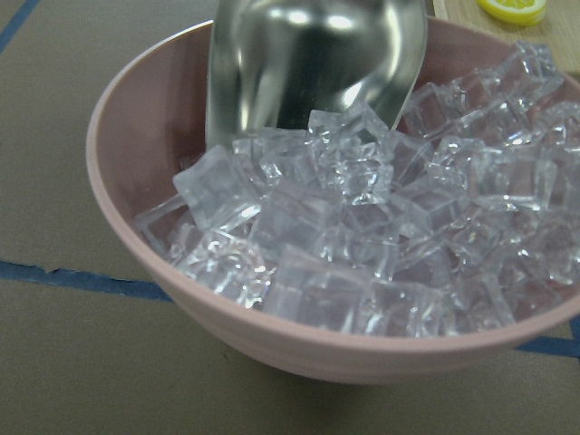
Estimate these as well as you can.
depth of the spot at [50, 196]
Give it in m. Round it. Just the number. 0.25
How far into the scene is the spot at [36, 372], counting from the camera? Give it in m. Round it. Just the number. 0.20
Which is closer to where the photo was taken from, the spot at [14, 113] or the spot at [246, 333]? spot at [246, 333]
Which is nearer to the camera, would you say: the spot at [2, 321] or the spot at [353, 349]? spot at [353, 349]
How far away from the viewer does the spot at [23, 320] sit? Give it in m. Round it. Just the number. 0.21
